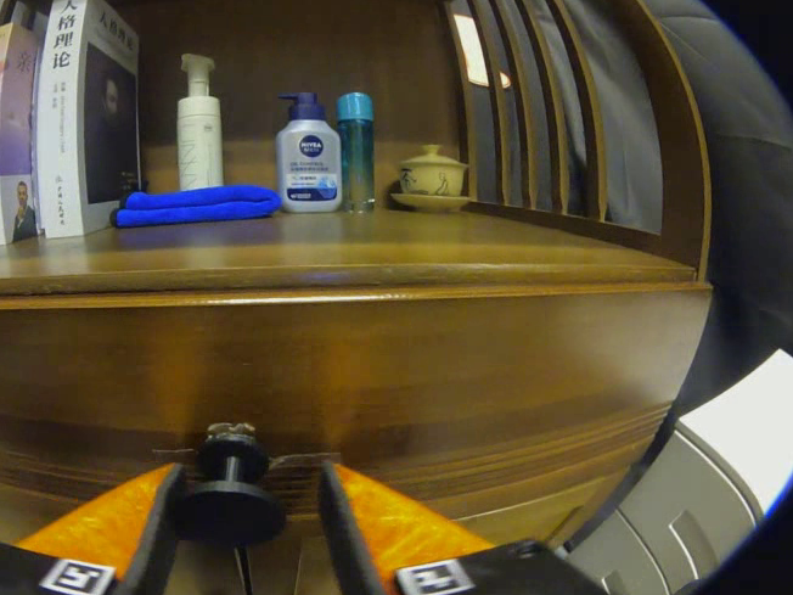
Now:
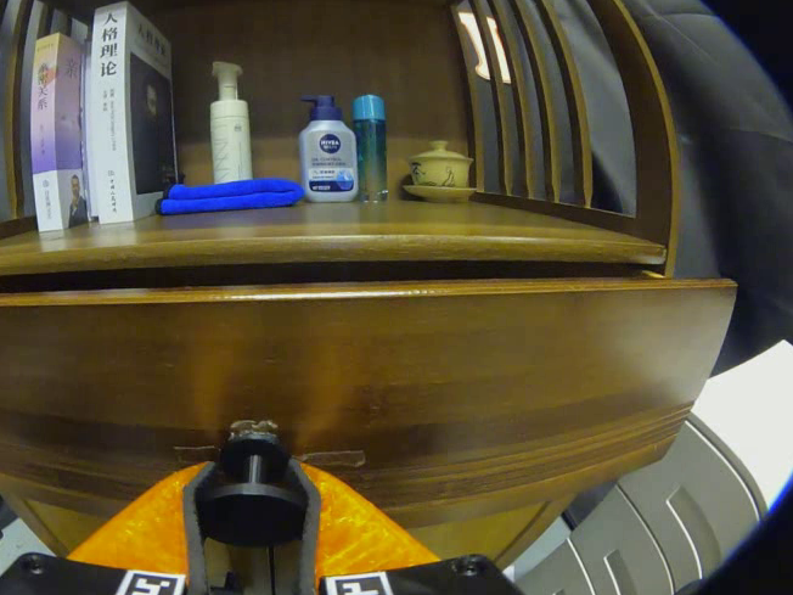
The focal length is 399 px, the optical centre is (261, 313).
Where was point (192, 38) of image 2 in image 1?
[165, 32]
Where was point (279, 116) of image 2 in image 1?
[254, 115]
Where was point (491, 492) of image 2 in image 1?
moved
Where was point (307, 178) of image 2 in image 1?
[284, 185]
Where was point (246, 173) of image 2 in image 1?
[215, 179]
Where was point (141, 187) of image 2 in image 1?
[94, 196]
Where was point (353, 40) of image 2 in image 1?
[338, 35]
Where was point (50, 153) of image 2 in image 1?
out of view
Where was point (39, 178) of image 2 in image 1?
out of view
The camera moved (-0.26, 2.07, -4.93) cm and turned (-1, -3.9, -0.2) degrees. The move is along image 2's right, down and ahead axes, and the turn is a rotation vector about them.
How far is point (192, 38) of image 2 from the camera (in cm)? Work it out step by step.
Same point in image 1: (165, 32)
Lens distortion: too large to triangulate
Depth ≈ 42.8 cm
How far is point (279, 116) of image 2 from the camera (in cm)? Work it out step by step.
Same point in image 1: (254, 115)
Lens distortion: too large to triangulate
Depth ≈ 46.8 cm
